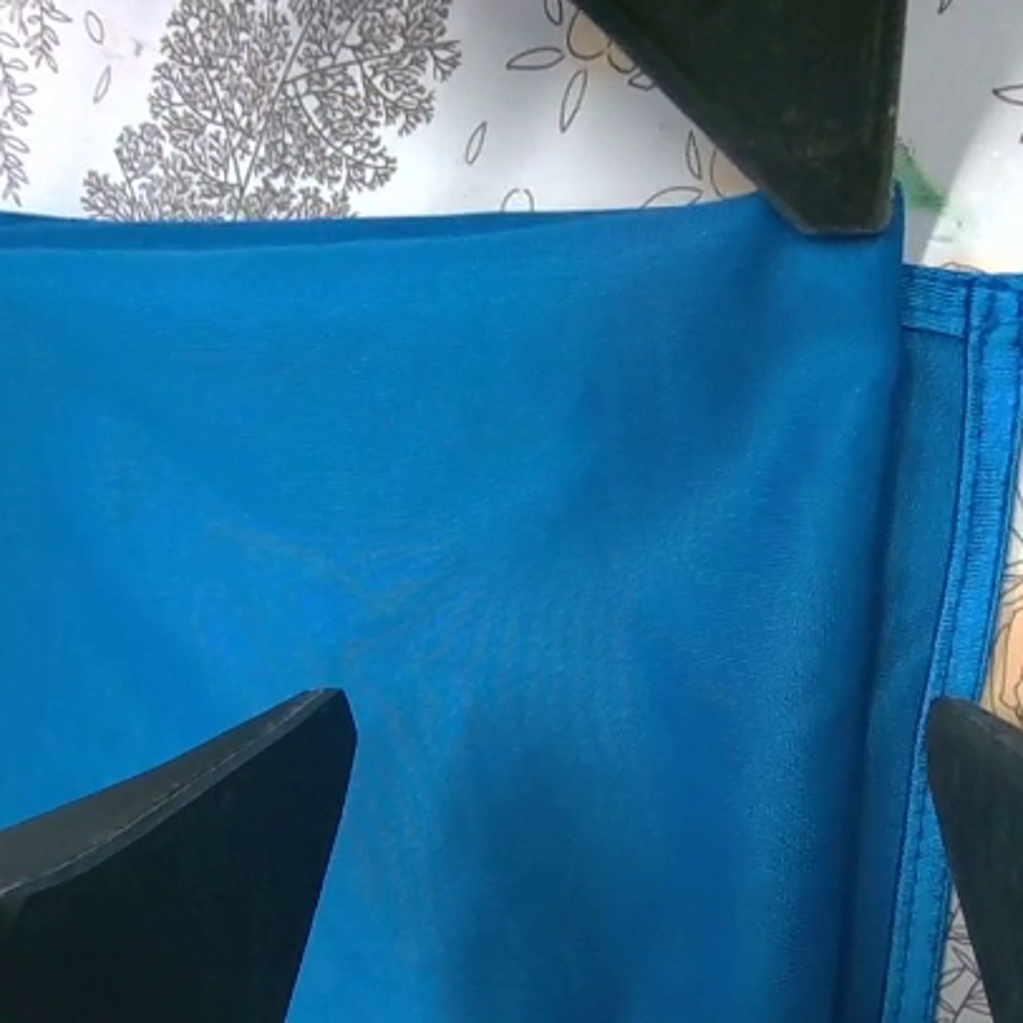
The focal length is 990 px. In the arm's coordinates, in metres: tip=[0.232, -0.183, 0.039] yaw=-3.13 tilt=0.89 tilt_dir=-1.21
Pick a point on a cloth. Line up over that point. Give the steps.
Cloth: pixel (623, 502)
Spot straight below the gripper: (674, 702)
Error right in the image: about -0.010 m
Error up in the image: about 0.033 m
Image right, in the arm's axes = (cos(yaw), sin(yaw)) = (cos(-3.13), sin(-3.13)) = (-1.000, -0.012)
Image up, in the arm's axes = (-sin(yaw), cos(yaw)) = (0.012, -1.000)
Move = error right * image right + error up * image up = -0.010 * (-1.000, -0.012) + 0.033 * (0.012, -1.000) = (0.010, -0.033) m
New position = tip + move = (0.232, -0.183) + (0.010, -0.033) = (0.242, -0.216) m
Length of the move = sqrt(0.010^2 + (-0.033)^2) = 0.034 m
Lined up to begin with (within 0.02 m)? 0.034 >= 0.02, so no
